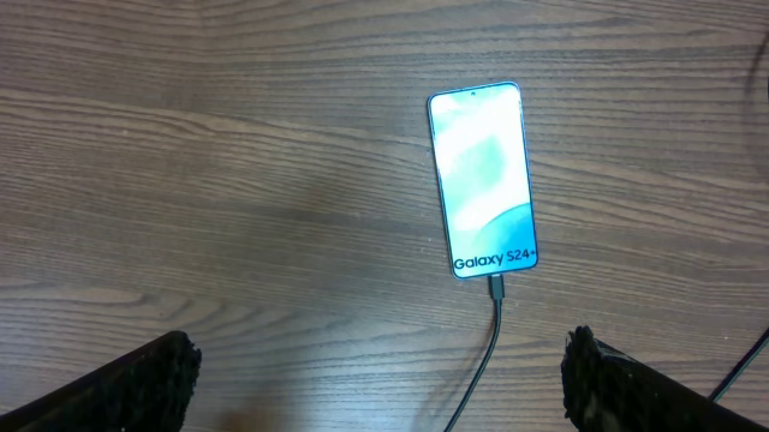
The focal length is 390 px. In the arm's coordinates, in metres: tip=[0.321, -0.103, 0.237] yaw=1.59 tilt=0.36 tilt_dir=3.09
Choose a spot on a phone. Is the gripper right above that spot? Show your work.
Phone: pixel (476, 113)
Going straight down, the gripper lands at: (375, 228)
Offset right in the image ≈ 0.081 m
Offset up in the image ≈ 0.097 m
Image right, in the arm's axes = (cos(yaw), sin(yaw)) = (cos(1.59), sin(1.59)) = (-0.019, 1.000)
Image up, in the arm's axes = (-sin(yaw), cos(yaw)) = (-1.000, -0.019)
Move = offset right × image right + offset up × image up = 0.081 × (-0.019, 1.000) + 0.097 × (-1.000, -0.019) = (-0.099, 0.079) m
Target = tip + move = (0.321, -0.103) + (-0.099, 0.079) = (0.222, -0.024) m
Length of the move = √((-0.099)² + 0.079²) = 0.127 m
Lined up (within 0.02 m)? 0.127 ≥ 0.02, so no
